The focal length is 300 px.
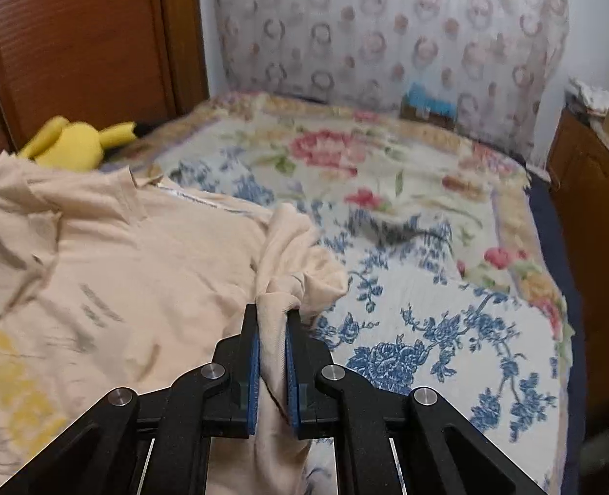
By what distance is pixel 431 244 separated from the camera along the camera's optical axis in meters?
0.480

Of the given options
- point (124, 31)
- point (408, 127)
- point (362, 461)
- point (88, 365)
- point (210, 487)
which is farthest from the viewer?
point (408, 127)

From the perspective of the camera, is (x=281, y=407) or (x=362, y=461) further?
(x=281, y=407)

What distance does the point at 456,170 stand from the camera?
894 mm

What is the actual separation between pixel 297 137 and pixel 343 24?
3.490 feet

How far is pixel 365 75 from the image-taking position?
63.35 inches

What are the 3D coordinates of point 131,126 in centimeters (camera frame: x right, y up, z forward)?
(-47.2, 33.8, 68.4)

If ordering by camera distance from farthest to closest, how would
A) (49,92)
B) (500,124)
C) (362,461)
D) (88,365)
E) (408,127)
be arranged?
(500,124) > (408,127) > (49,92) > (88,365) > (362,461)

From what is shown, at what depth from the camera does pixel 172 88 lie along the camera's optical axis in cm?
107.0

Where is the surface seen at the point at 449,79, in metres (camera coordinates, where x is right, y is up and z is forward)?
(0.890, 0.962, 1.422)

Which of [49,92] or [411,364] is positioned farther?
[49,92]

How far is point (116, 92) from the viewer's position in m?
0.814

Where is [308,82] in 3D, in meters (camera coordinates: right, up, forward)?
(0.050, 1.076, 1.756)

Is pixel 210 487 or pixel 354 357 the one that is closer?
pixel 210 487

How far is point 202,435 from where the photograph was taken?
0.186ft

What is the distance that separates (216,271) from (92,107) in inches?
37.83

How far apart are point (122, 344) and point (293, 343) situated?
137 mm

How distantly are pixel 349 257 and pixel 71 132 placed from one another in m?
0.811

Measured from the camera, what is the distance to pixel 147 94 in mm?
961

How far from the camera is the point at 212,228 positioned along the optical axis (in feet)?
0.824

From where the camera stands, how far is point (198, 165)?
63.7 centimetres

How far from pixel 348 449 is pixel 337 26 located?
6.403 ft

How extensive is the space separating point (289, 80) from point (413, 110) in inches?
33.44
